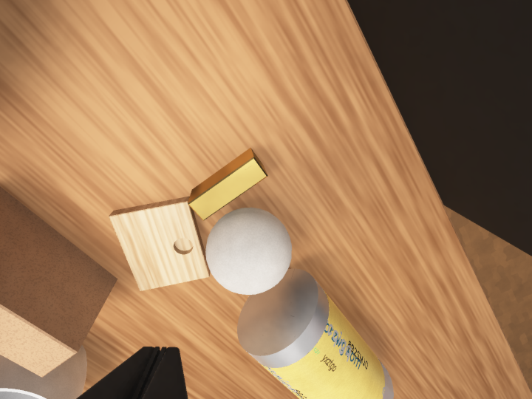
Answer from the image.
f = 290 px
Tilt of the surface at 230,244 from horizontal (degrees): 48°
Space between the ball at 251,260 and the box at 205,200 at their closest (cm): 0.6 cm
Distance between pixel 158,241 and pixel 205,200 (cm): 5.4 cm
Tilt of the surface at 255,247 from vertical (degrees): 54°
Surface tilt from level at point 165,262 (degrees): 0°
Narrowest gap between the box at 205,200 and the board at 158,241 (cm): 0.5 cm
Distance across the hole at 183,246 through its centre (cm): 1.4 cm
